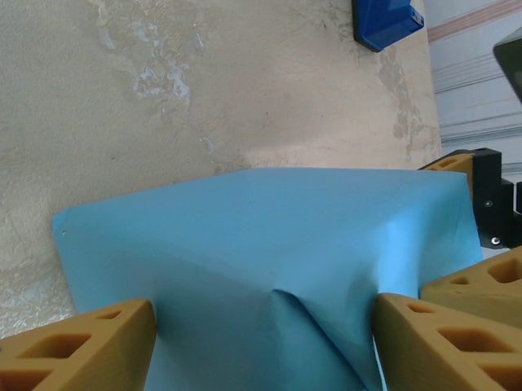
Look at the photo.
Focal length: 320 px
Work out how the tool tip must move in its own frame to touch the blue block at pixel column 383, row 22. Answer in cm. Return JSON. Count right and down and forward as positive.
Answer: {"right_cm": 14.8, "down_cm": -9.1, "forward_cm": 36.2}
